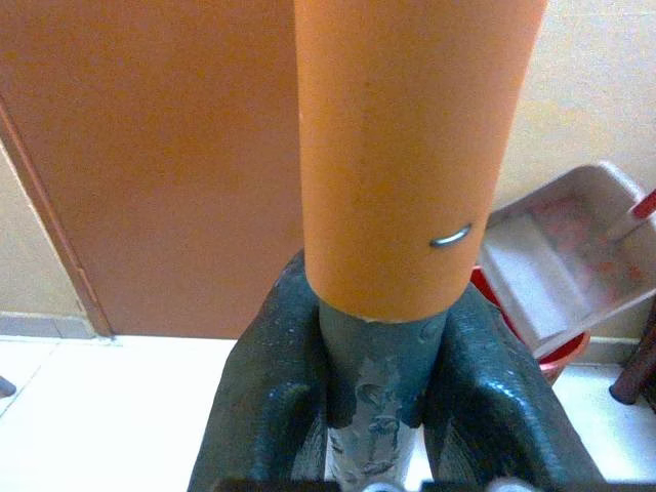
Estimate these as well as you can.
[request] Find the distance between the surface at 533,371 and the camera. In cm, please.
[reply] Estimated at 6.2 cm.
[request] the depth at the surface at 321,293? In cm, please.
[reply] It's 6.2 cm away.
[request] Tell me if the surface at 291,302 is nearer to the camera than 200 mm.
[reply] yes
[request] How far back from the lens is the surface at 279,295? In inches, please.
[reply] It's 2.8 in away.
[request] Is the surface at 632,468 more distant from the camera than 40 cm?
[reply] yes
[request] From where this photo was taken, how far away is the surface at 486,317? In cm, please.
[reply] I'd say 6.8 cm.
